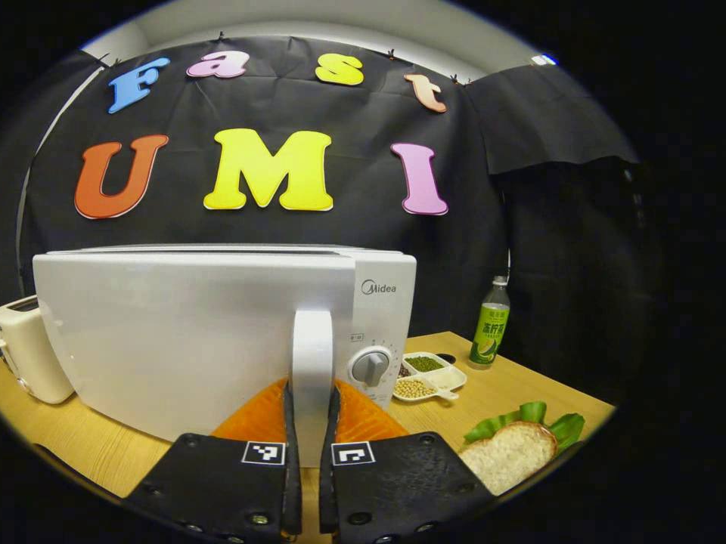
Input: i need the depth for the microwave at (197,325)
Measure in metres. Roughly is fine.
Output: 0.12
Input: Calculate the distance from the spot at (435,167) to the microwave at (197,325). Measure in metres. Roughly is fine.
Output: 0.81
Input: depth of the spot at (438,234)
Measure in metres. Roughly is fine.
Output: 0.72
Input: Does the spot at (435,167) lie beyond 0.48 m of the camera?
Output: Yes
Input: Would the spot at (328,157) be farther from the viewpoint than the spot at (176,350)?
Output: Yes
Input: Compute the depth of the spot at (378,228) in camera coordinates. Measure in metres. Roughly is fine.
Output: 0.64
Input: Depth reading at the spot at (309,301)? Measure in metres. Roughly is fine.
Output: 0.14
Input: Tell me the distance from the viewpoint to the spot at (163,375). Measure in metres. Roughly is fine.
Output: 0.12
